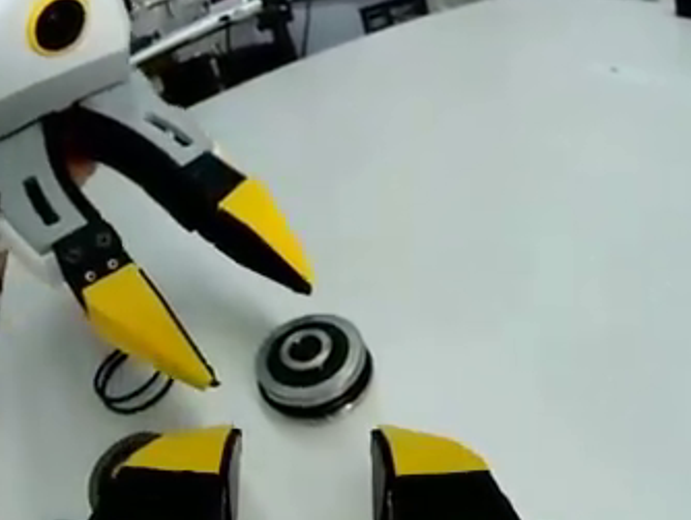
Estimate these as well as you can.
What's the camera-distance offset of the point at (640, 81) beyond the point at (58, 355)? 12.0 centimetres.
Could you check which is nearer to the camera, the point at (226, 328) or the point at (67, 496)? The point at (67, 496).
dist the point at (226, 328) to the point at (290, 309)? 3.3 centimetres.
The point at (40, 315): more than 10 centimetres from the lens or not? Yes.
